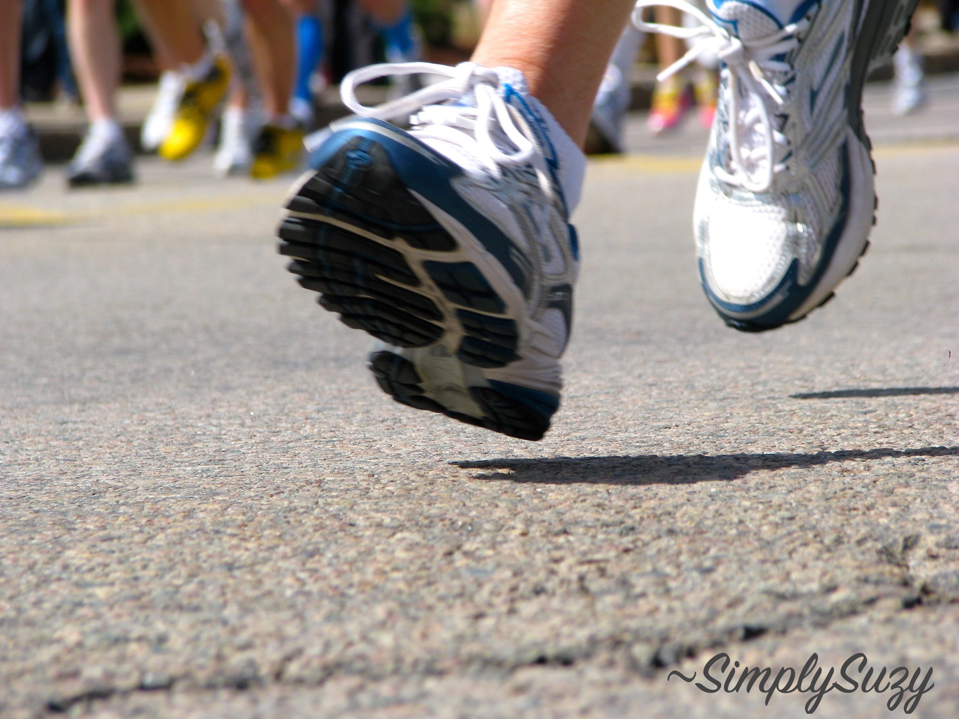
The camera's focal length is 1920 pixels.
Operator: Measure the white sock at x=555, y=136 to the yellow sneaker at x=195, y=111, straight line.
[A] 4076 mm
[B] 1909 mm
Robot: B
Operator: From this vantage point, how far off is the yellow sneaker at x=195, y=111?
[A] 2802 mm
[B] 4686 mm
Robot: A
